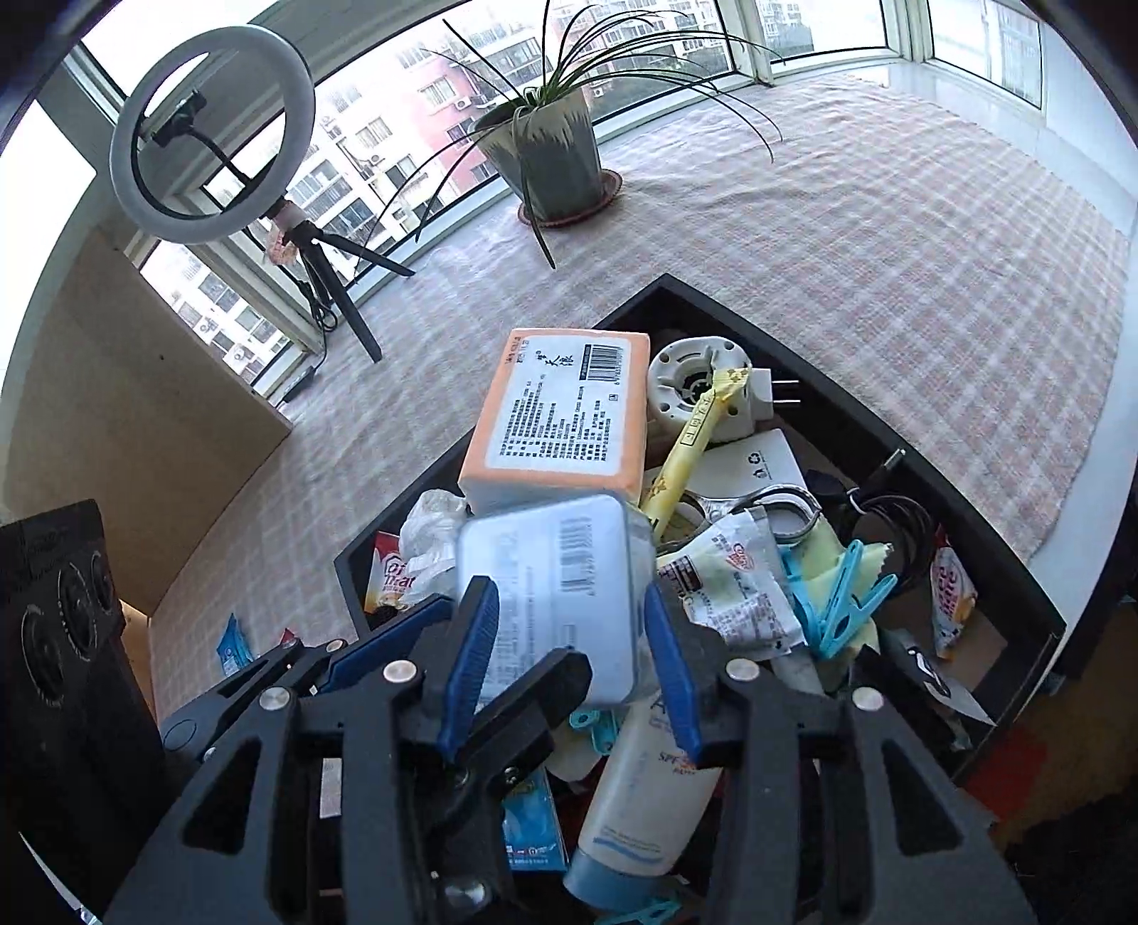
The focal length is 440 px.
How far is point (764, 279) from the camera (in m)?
0.309
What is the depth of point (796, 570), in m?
0.175
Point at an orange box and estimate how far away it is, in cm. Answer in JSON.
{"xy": [561, 419], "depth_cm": 20.8}
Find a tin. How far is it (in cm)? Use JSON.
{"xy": [554, 569], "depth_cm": 13.7}
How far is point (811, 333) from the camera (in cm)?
27.4
